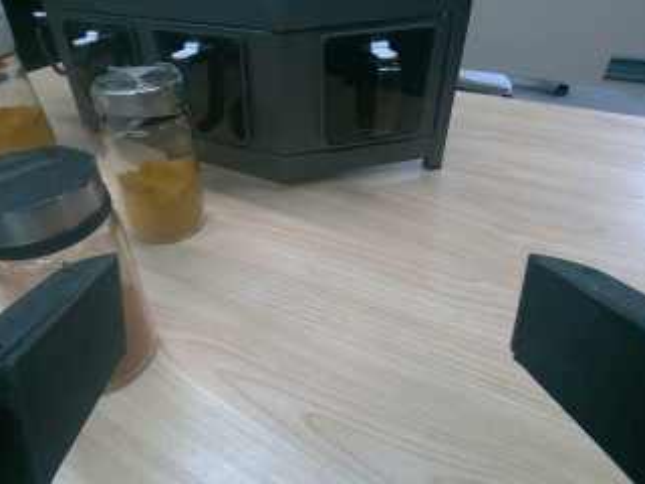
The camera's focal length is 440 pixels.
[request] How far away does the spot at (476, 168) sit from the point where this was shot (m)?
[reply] 0.390
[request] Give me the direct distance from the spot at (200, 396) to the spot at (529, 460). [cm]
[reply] 14.5
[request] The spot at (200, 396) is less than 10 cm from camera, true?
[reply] No.
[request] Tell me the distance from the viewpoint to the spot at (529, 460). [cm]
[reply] 19.0
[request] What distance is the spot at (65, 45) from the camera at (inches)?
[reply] 16.3
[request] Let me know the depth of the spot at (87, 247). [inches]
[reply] 6.8
